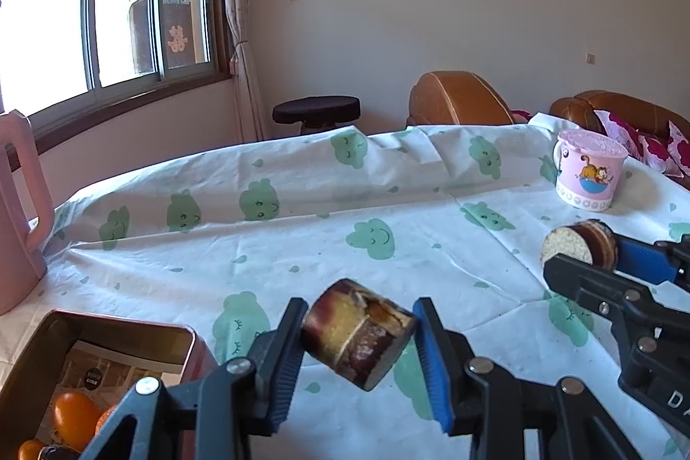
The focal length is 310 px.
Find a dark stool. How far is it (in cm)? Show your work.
Location: (315, 112)
Opposite edges: (274, 122), (360, 105)
Size in the image = √((360 - 274)² + (122 - 105)²) = 88 px
True size ≈ 56.6 cm
Depth = focal length × true size / size in the image = 310 × 56.6 / 88 = 199.4 cm
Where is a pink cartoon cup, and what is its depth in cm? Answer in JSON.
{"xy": [588, 171], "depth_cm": 30.2}
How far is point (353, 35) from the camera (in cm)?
205.0
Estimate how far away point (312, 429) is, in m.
0.14
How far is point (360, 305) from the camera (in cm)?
9.9
